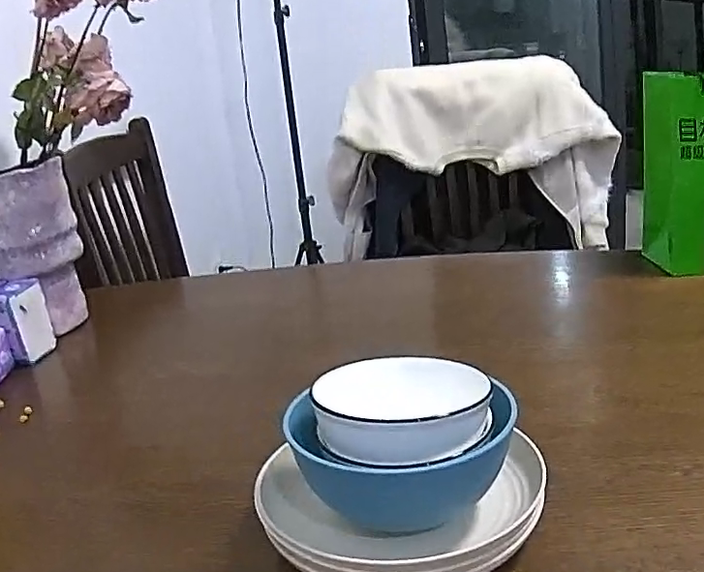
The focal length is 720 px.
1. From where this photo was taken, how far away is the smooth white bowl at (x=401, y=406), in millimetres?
447
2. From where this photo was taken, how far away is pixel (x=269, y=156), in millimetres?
2212
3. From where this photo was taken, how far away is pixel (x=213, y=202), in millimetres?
2136
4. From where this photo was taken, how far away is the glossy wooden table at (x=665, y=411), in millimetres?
620
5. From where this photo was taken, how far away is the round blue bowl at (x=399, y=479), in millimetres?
420
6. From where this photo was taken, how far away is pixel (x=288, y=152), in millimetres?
2224
